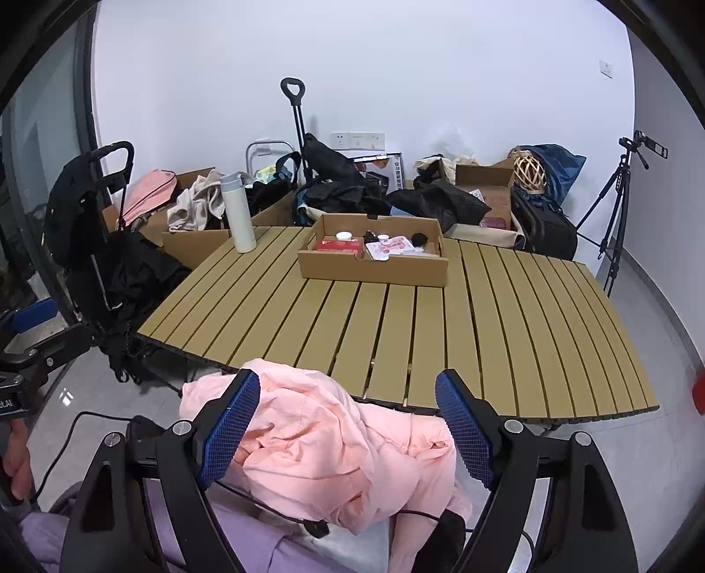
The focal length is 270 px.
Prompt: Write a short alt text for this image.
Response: A gripper's view of pink clothing in front of a slatted table, with boxes and bags piled against a white wall.

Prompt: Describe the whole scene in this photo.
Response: A slatted tan table stands in a white-walled room, with a cardboard box of small items on top of it. Behind the table are more boxes, bags and fabric, and a black tripod stands to the right. In the foreground, a pink piece of clothing lies between two black gripper fingers with blue pads.

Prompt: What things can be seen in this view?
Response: There is a slatted table, cardboard boxes, a pale bottle, pink clothing, dark bags, a tripod and black gripper fingers with blue pads.

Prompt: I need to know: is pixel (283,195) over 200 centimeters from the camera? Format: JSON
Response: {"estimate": false}

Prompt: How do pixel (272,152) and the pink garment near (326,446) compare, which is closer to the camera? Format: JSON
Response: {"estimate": "pink garment near (326,446)"}

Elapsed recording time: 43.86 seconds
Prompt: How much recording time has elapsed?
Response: The elapsed recording time is 43.86 seconds.

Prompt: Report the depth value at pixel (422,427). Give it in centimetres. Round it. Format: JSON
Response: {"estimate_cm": 32}

